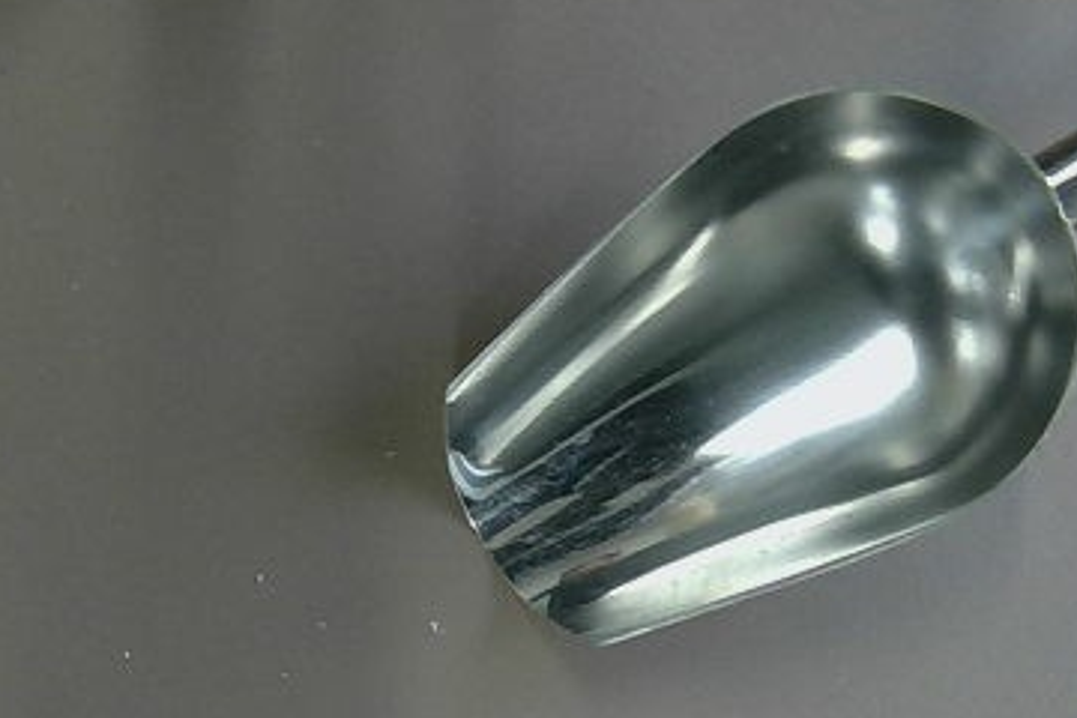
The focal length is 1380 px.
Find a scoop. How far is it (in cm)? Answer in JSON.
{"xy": [770, 450], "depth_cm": 31.3}
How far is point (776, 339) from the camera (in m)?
0.309
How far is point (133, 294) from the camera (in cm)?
33.5
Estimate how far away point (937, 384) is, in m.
0.308
